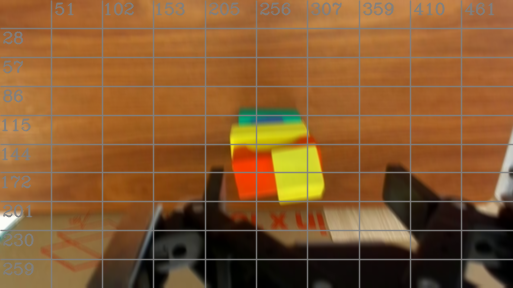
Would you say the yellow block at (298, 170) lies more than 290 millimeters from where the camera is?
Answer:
no
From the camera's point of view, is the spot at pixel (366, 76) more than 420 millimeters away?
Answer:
no
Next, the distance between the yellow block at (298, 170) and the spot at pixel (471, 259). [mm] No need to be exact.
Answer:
114 millimeters
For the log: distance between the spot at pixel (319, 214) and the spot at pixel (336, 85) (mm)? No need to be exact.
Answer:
161 millimeters
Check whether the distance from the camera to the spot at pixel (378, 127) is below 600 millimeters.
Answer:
yes
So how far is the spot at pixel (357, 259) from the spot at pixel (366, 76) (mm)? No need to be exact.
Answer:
258 millimeters
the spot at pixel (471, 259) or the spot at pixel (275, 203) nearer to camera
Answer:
the spot at pixel (471, 259)
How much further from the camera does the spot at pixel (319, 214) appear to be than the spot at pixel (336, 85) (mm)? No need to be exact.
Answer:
56 millimeters
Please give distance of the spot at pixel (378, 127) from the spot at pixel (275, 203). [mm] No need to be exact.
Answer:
152 millimeters
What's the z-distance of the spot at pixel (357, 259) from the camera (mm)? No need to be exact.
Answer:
90 millimeters
